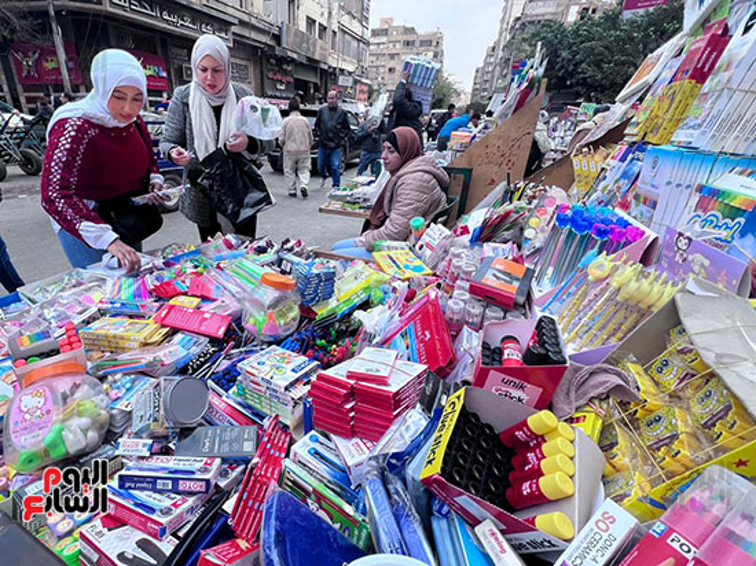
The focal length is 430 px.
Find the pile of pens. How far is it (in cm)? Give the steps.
Pixel: (608, 301)
Opposite edges: (558, 320), (665, 278)
Size in pixels = sqrt((665 - 558)^2 + (320 - 278)^2) = 115 px
Actual size ≈ 18.4 cm
Depth = focal length * actual size / size in pixels = 430 * 18.4 / 115 = 68.8 cm
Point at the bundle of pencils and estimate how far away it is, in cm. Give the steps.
Pixel: (260, 481)
Opposite edges: (239, 537), (276, 415)
Size in pixels = sqrt((276 - 239)^2 + (537 - 415)^2) = 127 px
Actual size ≈ 16.7 cm
Depth = focal length * actual size / size in pixels = 430 * 16.7 / 127 = 56.5 cm
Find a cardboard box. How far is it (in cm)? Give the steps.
Pixel: (494, 513)
Opposite edges: (437, 427), (584, 522)
Size in pixels = sqrt((584 - 437)^2 + (522 - 427)^2) = 175 px
Actual size ≈ 18.9 cm
Depth = focal length * actual size / size in pixels = 430 * 18.9 / 175 = 46.4 cm
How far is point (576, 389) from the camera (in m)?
0.598
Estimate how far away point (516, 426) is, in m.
0.539
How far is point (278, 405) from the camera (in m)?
0.678
